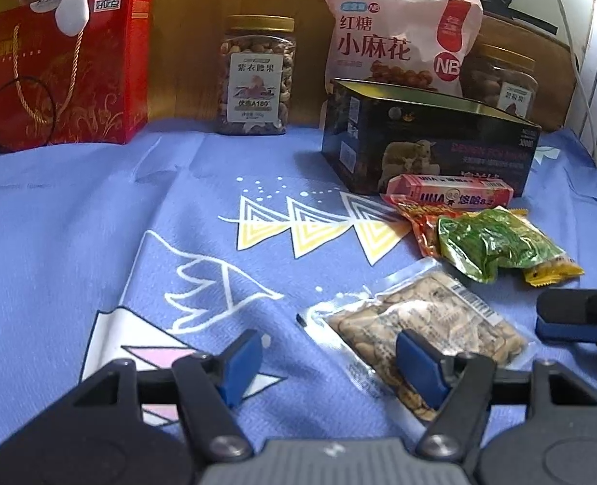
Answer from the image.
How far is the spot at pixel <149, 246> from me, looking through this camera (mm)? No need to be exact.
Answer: Estimated at 197 mm.
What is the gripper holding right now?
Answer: Nothing
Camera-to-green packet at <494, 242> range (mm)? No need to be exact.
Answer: Depth: 208 mm.
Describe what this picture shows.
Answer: A black robot gripper with blue fingertips is in front of a patterned blue cloth with snack packets, a black box, jars of nuts and a red gift bag on it.
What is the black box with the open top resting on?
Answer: The blue tablecloth
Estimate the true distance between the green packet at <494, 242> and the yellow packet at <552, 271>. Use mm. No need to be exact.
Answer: ~52 mm
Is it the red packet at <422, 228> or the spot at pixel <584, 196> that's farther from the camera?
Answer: The spot at pixel <584, 196>, by depth.
